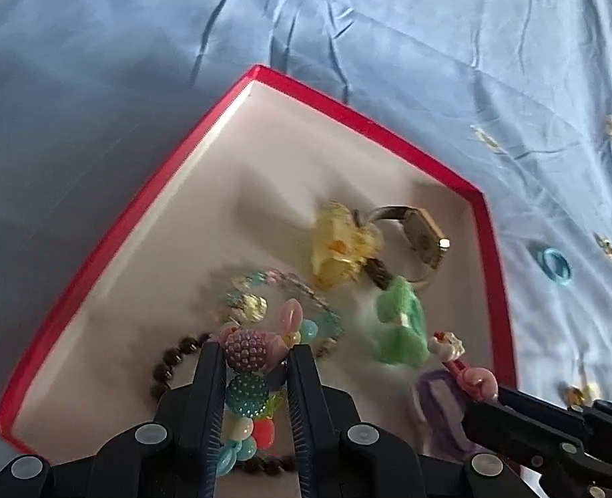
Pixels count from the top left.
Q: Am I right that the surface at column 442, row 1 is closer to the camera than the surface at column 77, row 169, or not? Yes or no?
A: No.
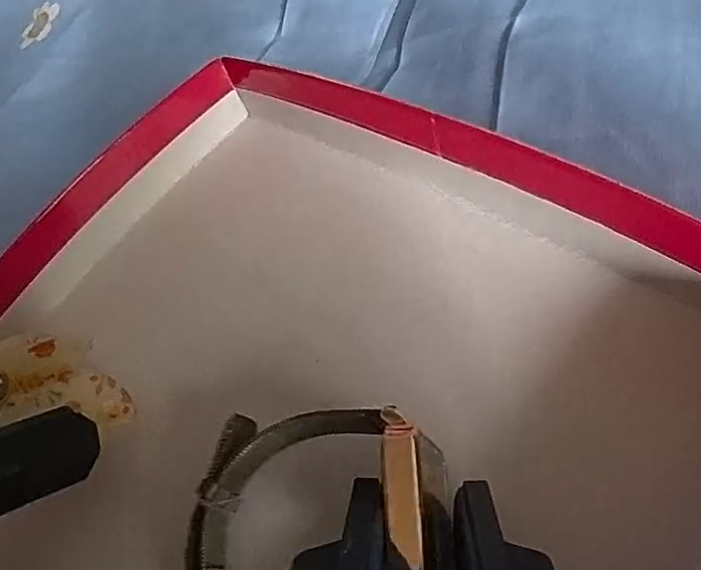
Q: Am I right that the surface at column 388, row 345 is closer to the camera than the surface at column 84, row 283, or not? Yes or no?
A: Yes.
